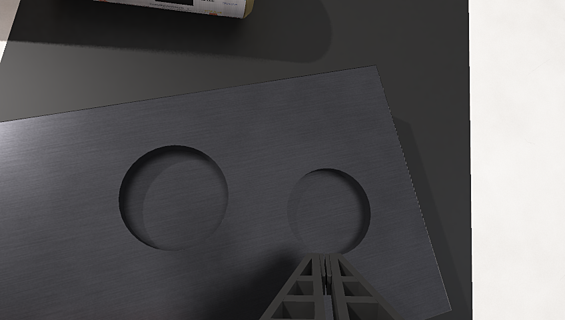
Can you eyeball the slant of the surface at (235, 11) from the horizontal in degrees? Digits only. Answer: 82
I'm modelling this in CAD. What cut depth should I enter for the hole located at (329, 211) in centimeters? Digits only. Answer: 0.7
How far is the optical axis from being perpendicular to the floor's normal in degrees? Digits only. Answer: 73
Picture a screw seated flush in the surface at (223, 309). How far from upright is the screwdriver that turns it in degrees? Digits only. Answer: 0
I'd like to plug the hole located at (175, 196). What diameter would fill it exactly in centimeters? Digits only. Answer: 4.9
